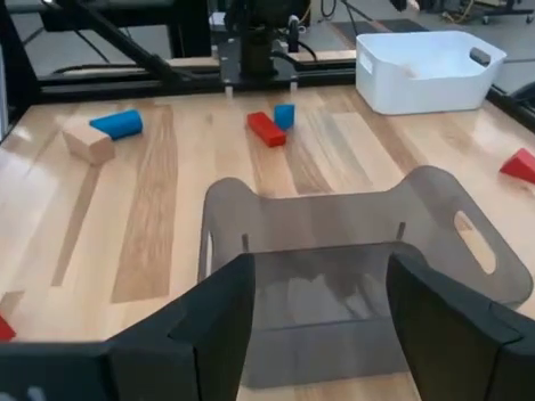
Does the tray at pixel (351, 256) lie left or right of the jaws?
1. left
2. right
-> 2
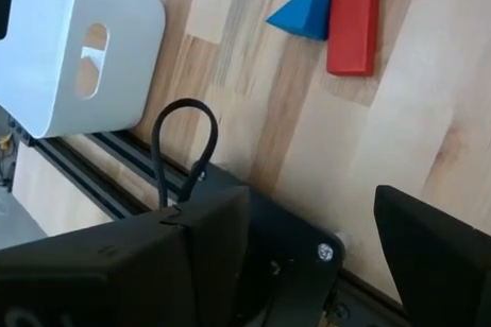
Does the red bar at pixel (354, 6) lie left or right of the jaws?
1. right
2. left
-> 1
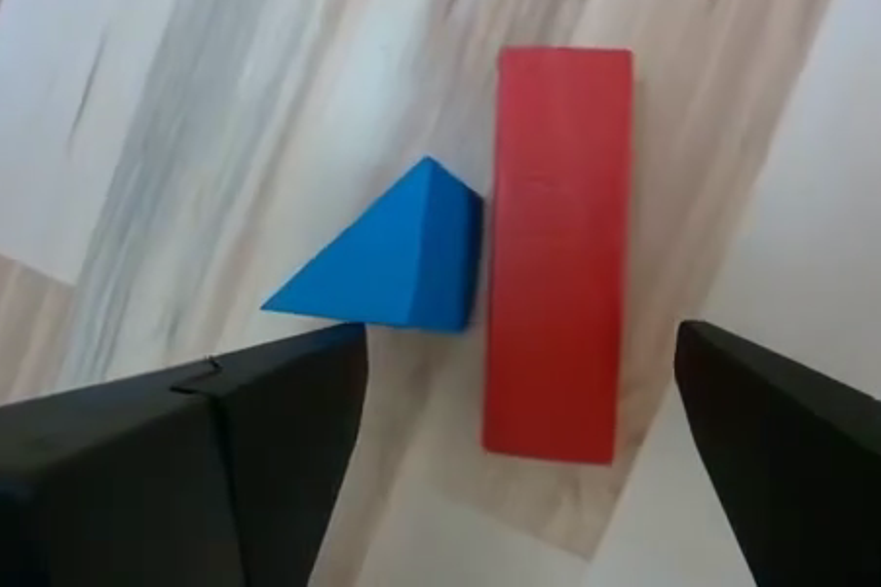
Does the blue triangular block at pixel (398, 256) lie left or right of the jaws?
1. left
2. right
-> 1
